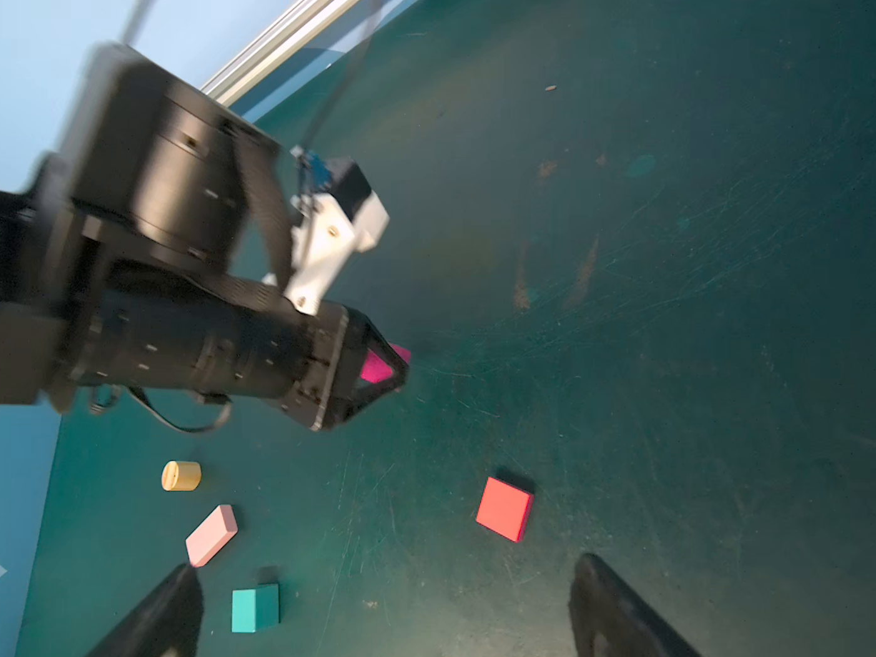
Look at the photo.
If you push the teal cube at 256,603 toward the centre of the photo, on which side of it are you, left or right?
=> left
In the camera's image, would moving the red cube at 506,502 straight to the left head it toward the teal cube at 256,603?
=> yes
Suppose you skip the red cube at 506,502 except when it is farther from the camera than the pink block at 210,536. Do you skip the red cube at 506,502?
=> yes
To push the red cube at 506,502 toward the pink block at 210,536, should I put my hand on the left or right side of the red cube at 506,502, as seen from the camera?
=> right
